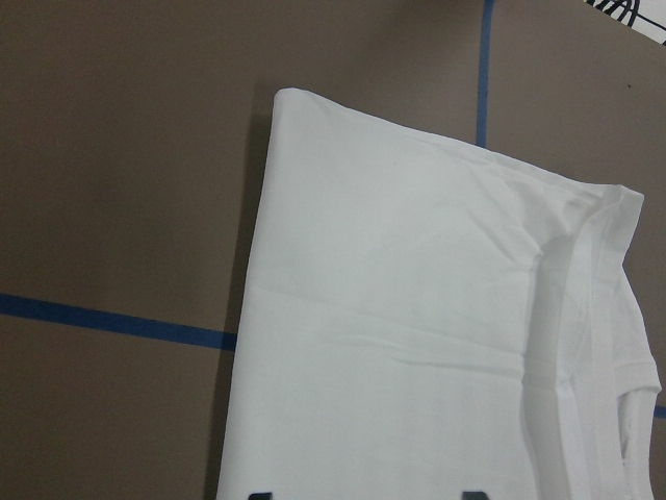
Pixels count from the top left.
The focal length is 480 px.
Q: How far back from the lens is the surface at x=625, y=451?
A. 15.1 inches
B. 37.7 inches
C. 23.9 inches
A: A
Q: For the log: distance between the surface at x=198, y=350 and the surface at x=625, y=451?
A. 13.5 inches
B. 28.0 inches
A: A
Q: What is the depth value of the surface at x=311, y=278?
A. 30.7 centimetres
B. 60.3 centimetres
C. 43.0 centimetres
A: A
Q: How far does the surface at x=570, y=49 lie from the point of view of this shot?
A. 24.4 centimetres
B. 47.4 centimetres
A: B
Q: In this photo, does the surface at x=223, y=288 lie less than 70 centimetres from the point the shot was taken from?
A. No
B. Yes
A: B
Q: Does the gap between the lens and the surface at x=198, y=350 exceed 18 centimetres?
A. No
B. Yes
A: B
